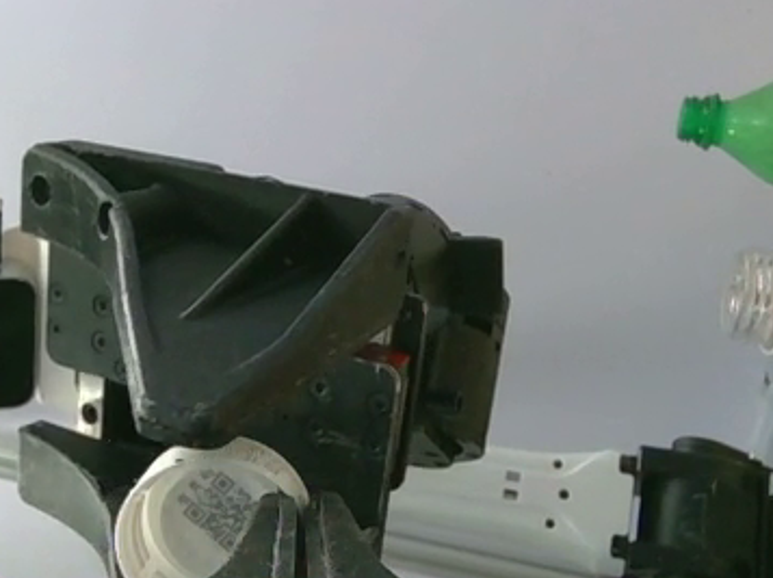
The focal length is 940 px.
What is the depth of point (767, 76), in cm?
72.0
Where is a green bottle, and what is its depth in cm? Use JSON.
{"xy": [763, 126], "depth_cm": 50.6}
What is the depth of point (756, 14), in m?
0.707
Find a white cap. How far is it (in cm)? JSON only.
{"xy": [182, 518], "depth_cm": 14.7}
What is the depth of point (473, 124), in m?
0.789
